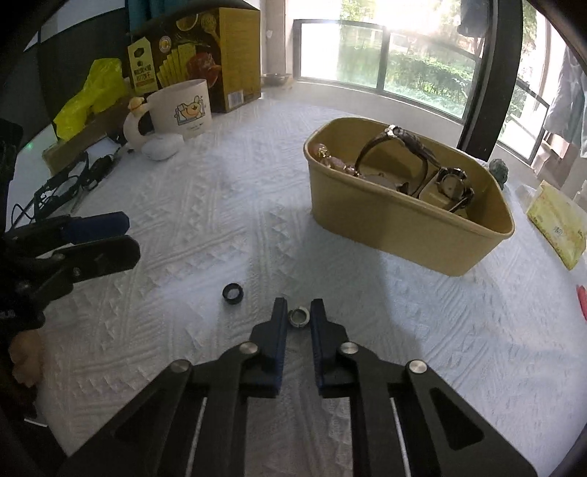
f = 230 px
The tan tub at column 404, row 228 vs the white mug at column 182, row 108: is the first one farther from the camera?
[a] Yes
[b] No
b

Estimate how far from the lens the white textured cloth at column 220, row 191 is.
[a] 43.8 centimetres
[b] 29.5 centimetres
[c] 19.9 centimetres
c

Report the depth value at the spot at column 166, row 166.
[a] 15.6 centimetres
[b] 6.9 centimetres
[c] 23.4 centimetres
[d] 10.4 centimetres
c

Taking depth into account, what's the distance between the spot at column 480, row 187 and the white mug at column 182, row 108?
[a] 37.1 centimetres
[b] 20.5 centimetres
a

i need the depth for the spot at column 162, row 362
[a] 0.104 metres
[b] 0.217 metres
a

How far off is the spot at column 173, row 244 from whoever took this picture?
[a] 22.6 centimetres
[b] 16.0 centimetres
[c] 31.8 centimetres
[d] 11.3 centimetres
b

